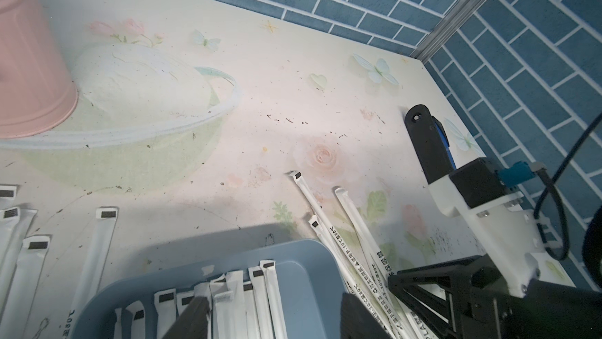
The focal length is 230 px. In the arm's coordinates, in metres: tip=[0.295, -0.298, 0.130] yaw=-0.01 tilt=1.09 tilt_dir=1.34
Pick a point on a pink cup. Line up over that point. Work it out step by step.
Pink cup: at (12, 88)
Where the gripper would land: (219, 312)
Offset right in the image ~ -0.172 m
Offset up in the image ~ 0.127 m
Image right, in the arm's axes = (cos(yaw), sin(yaw)) = (cos(-0.01), sin(-0.01)) = (1.000, -0.010)
Image up, in the arm's axes = (-sin(yaw), cos(yaw)) = (0.010, 1.000)
Move = offset right * image right + offset up * image up = -0.172 * (1.000, -0.010) + 0.127 * (0.010, 1.000) = (-0.171, 0.129) m
Target = tip + move = (0.295, -0.298) + (-0.171, 0.129) = (0.124, -0.169) m
Length of the move = sqrt((-0.171)**2 + 0.129**2) = 0.214 m
Already lined up (within 0.02 m)? 0.214 >= 0.02, so no
